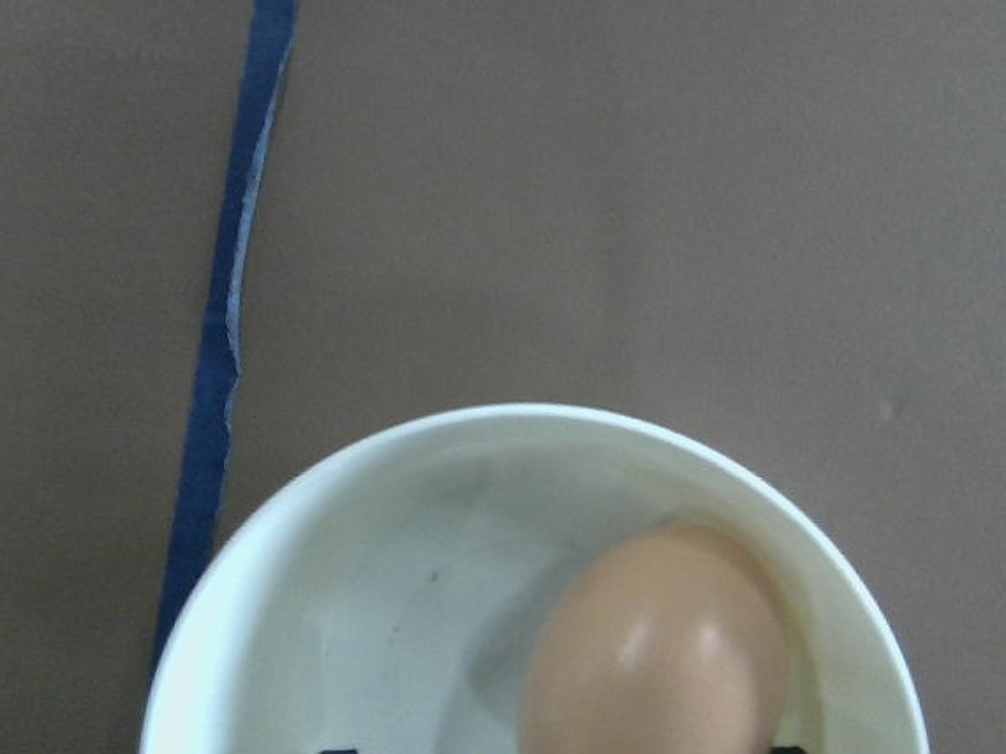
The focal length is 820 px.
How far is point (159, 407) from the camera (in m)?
0.18
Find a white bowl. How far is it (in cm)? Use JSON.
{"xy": [288, 543], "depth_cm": 15.3}
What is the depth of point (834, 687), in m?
0.14
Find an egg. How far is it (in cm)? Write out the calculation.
Position in the image: (652, 638)
Endpoints: (541, 638), (784, 638)
Apparent size = 784 - 541 = 243 px
Physical size: about 4.4 cm
Depth = focal length * physical size / apparent size = 820 * 4.4 / 243 = 14.8 cm
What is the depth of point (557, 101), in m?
0.18
